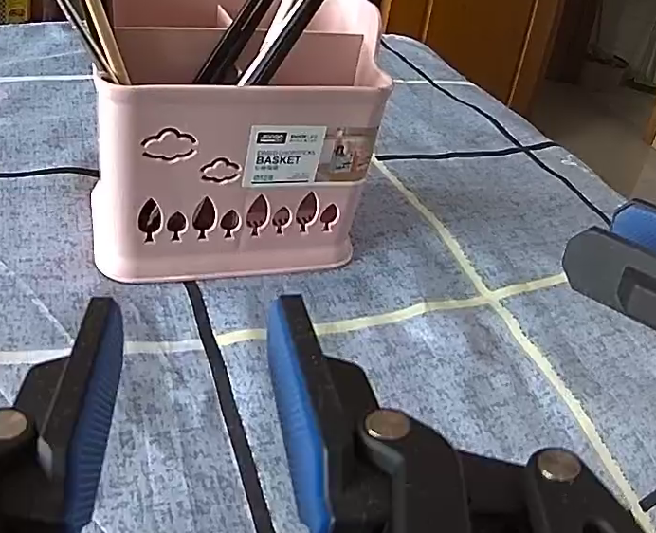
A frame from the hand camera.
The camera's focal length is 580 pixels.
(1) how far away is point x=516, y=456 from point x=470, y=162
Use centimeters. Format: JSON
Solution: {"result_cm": 28}
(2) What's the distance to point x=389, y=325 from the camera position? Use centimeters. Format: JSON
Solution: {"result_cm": 31}
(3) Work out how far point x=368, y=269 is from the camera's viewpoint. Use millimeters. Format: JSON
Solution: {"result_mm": 342}
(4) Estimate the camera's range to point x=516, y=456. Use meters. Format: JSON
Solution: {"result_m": 0.26}
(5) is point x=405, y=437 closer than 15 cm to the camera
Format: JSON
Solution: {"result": true}
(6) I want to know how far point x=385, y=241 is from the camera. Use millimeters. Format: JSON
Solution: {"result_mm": 362}
